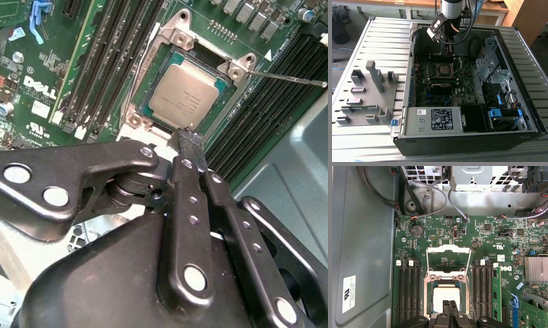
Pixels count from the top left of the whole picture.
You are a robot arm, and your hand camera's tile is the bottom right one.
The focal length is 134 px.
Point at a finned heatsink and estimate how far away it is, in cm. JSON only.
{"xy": [536, 268], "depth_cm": 21.7}
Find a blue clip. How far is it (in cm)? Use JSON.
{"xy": [514, 302], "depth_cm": 21.3}
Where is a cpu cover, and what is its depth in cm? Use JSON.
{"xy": [448, 248], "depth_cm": 17.8}
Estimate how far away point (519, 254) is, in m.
0.226
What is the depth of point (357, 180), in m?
0.133
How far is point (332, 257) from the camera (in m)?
0.102
